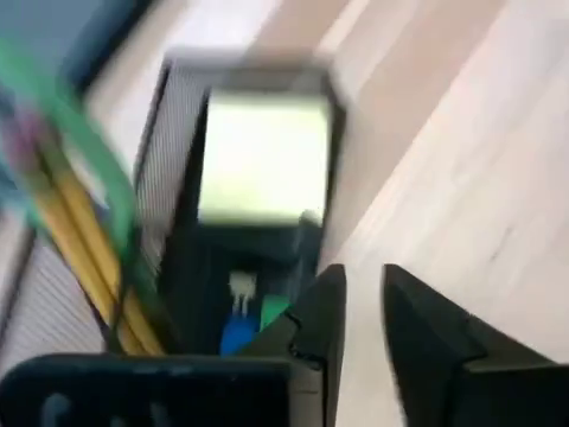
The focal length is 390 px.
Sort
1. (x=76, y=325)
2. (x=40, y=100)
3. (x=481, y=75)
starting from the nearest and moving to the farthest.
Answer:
(x=40, y=100), (x=481, y=75), (x=76, y=325)

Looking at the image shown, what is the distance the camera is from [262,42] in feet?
0.89

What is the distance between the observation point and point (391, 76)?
0.24 metres

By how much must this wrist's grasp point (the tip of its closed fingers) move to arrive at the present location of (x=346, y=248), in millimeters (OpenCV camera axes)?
(16, 0, 115)

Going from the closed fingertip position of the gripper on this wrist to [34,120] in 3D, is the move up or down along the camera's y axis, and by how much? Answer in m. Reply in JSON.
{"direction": "up", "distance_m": 0.047}

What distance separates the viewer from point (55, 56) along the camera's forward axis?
0.31 metres

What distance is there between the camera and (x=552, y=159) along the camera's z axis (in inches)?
7.82

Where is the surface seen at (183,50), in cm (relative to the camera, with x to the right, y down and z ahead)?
(-7.3, -11.8, 28.7)

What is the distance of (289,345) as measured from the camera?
62 mm

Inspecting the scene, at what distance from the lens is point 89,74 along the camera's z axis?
30.8cm

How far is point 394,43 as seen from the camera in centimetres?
24.1

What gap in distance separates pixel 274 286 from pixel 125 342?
8.8 cm

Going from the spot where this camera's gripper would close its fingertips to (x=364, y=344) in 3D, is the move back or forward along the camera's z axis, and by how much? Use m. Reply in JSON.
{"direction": "forward", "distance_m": 0.101}

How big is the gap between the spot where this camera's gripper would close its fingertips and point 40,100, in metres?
0.10

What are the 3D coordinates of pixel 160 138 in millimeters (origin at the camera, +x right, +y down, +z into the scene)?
(-70, -43, 227)

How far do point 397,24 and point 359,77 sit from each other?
4.4 centimetres

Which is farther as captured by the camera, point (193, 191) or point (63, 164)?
point (193, 191)

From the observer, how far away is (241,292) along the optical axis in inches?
8.75

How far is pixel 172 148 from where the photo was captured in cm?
23.0

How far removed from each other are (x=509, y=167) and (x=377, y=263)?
9.2 centimetres

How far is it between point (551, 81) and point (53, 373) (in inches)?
10.28

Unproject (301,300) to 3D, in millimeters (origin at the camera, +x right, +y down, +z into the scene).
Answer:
(4, 18, 80)

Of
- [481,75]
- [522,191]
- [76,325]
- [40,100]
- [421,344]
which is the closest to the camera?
[421,344]

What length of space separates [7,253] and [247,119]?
20.4cm

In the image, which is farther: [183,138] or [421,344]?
[183,138]

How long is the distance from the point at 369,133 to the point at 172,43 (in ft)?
0.54
